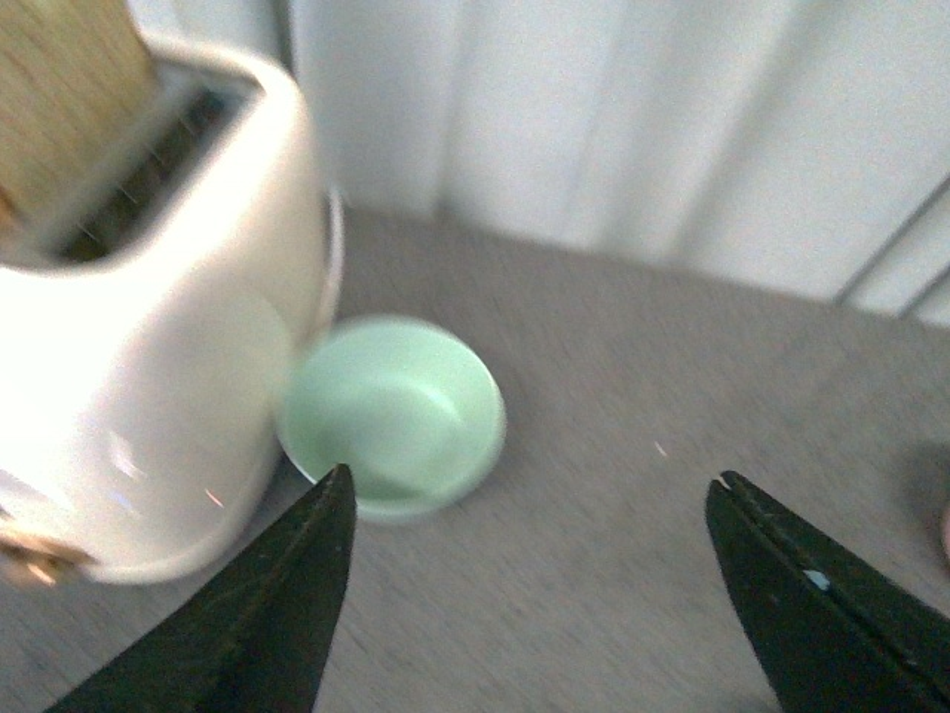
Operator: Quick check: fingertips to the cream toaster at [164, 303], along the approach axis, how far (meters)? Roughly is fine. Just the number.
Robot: 0.10
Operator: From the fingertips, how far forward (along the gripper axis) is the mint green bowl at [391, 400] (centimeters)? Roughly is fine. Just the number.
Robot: 23
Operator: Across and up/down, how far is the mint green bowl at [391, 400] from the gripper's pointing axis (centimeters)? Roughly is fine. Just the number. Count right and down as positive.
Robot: (-6, 13)
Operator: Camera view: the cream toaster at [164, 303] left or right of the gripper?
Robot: left
